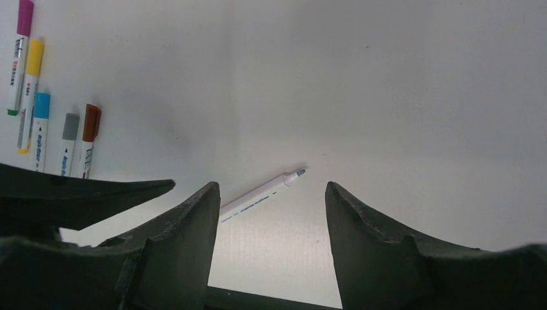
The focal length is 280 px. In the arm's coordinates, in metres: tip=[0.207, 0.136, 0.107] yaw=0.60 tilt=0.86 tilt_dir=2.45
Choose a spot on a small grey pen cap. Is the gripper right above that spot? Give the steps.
Small grey pen cap: at (73, 117)
Going straight down, the gripper lands at: (309, 165)
Offset right in the image ≈ -0.273 m
Offset up in the image ≈ 0.047 m
Image right, in the arm's axes = (cos(yaw), sin(yaw)) = (cos(0.60), sin(0.60)) = (0.825, 0.565)
Image up, in the arm's axes = (-sin(yaw), cos(yaw)) = (-0.565, 0.825)
Move = offset right * image right + offset up * image up = -0.273 * (0.825, 0.565) + 0.047 * (-0.565, 0.825) = (-0.252, -0.115) m
Target = tip + move = (0.207, 0.136) + (-0.252, -0.115) = (-0.045, 0.021) m
Distance to move = sqrt((-0.252)^2 + (-0.115)^2) = 0.277 m
Lined up (within 0.02 m)? 0.277 >= 0.02, so no
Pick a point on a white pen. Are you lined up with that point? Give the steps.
White pen: at (63, 167)
Going straight down, the gripper lands at: (309, 165)
Offset right in the image ≈ -0.298 m
Offset up in the image ≈ -0.012 m
Image right, in the arm's axes = (cos(yaw), sin(yaw)) = (cos(0.60), sin(0.60)) = (0.825, 0.565)
Image up, in the arm's axes = (-sin(yaw), cos(yaw)) = (-0.565, 0.825)
Move = offset right * image right + offset up * image up = -0.298 * (0.825, 0.565) + (-0.012) * (-0.565, 0.825) = (-0.239, -0.178) m
Target = tip + move = (0.207, 0.136) + (-0.239, -0.178) = (-0.032, -0.042) m
Distance to move = sqrt((-0.239)^2 + (-0.178)^2) = 0.298 m
Lined up (within 0.02 m)? 0.298 >= 0.02, so no
